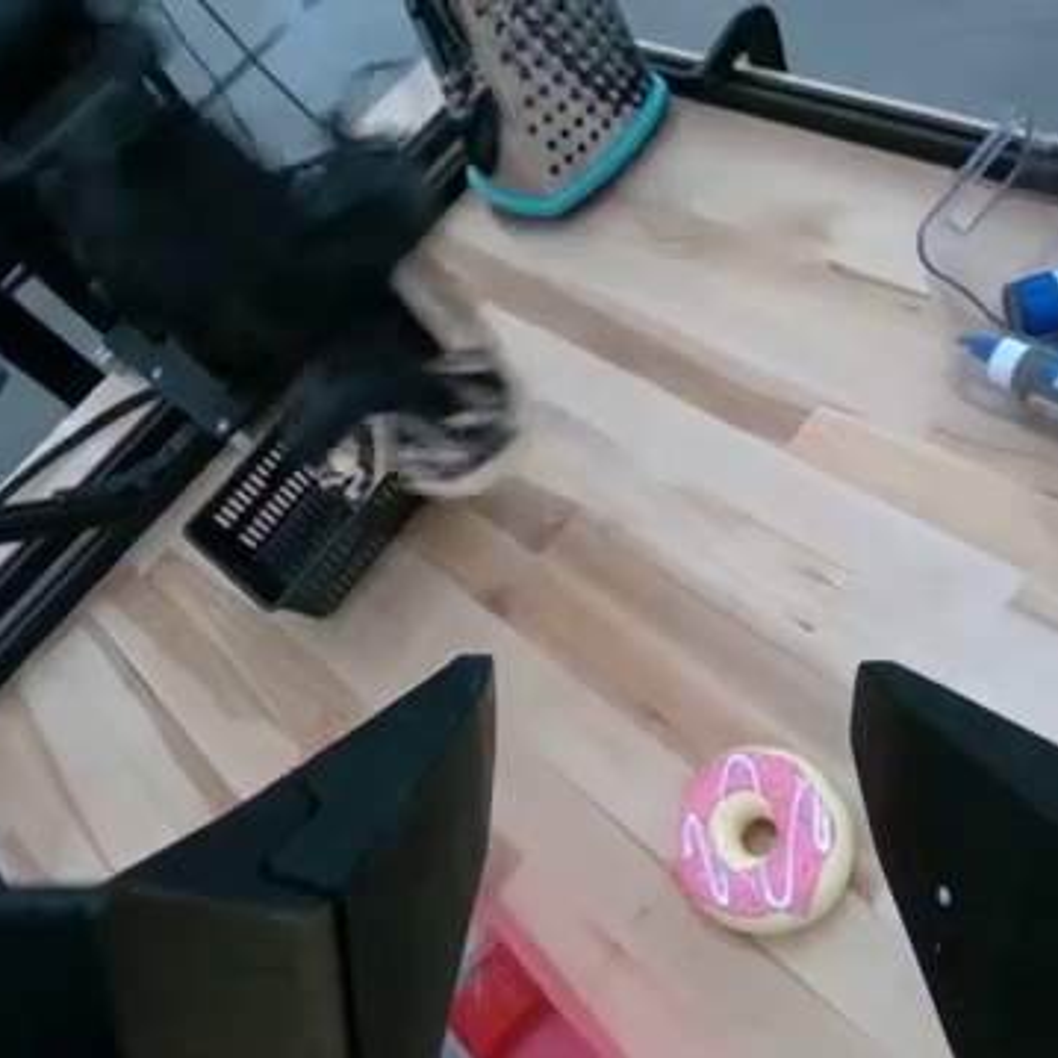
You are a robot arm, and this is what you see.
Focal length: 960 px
> To put the pink frosted donut at the image centre by turning the camera, should the camera turn left or right?
Right.
> In a vertically flipped version of this photo, is the pink frosted donut on the left or right?
Right.
